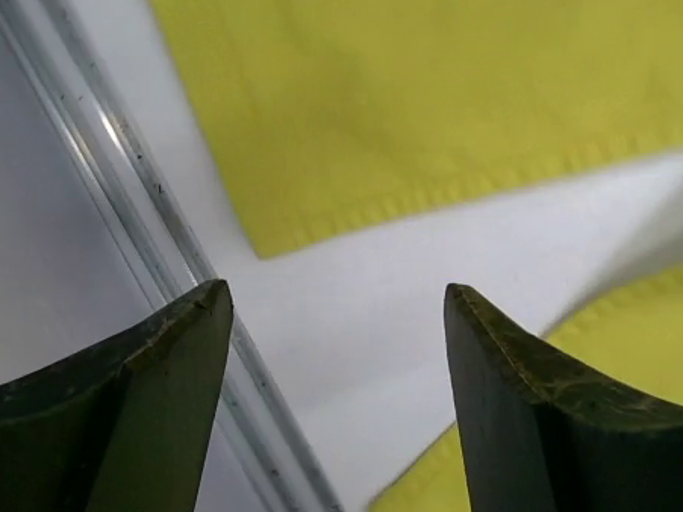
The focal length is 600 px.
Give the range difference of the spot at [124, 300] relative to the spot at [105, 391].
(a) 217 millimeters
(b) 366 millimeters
a

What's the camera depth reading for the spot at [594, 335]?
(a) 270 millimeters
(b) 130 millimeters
a

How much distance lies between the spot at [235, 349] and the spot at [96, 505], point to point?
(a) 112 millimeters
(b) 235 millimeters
b

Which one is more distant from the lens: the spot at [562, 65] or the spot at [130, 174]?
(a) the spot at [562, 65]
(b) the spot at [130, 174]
b

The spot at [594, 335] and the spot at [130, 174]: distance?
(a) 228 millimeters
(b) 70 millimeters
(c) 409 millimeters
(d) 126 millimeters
a

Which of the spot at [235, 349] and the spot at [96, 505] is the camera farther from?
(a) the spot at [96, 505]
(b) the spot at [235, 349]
b

